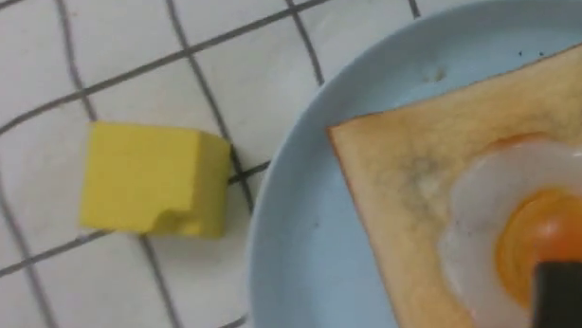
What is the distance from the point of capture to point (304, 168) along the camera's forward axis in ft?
0.95

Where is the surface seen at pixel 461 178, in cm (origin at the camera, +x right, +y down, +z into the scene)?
(5.1, 0.5, 25.7)

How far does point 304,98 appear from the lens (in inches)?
11.71

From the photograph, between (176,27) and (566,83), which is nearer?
(566,83)

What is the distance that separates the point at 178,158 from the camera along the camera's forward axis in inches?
10.76

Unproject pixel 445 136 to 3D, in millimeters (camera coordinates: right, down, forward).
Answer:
(48, -9, 263)

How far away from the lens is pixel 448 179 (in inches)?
10.34

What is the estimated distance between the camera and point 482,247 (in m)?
0.25

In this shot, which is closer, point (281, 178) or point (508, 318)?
point (508, 318)

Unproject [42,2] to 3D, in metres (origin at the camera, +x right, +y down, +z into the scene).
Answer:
(-0.088, -0.059, 0.324)

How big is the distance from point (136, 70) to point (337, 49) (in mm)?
72

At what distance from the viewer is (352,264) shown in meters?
0.29

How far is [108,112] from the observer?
1.029 feet

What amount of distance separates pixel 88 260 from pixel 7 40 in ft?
0.28

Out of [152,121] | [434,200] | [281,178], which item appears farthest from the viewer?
[152,121]

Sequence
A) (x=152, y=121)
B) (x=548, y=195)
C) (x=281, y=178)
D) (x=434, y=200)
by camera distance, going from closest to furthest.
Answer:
(x=548, y=195) < (x=434, y=200) < (x=281, y=178) < (x=152, y=121)

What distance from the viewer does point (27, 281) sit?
31.7 centimetres

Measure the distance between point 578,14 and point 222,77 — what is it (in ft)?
0.41

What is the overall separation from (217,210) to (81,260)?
0.173 feet

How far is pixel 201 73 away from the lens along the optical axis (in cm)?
30.7

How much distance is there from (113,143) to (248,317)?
68 mm

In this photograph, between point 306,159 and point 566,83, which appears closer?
point 566,83

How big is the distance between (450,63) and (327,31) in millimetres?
44
